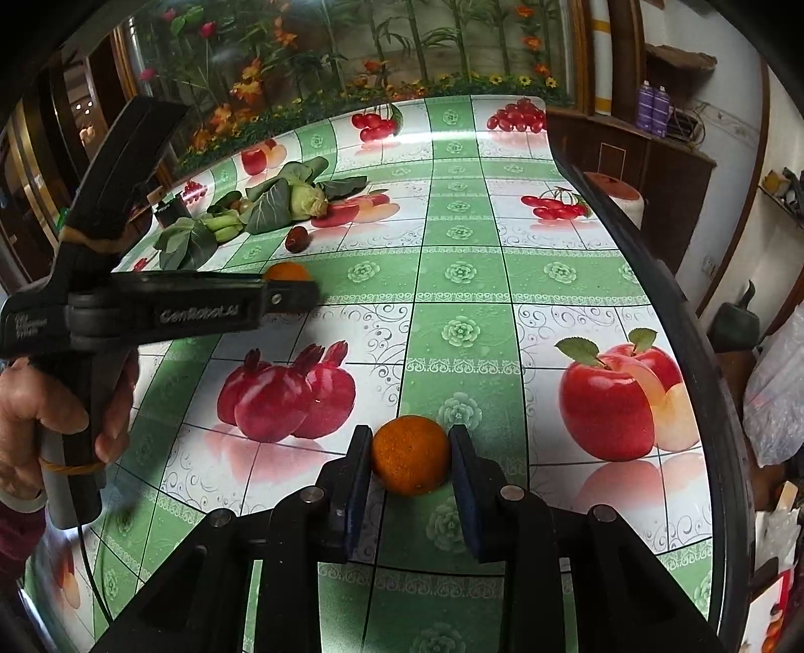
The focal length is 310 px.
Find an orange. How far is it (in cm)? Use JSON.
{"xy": [408, 447], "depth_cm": 10.8}
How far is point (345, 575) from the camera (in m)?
0.100
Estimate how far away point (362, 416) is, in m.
0.144
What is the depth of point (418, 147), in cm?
34.2
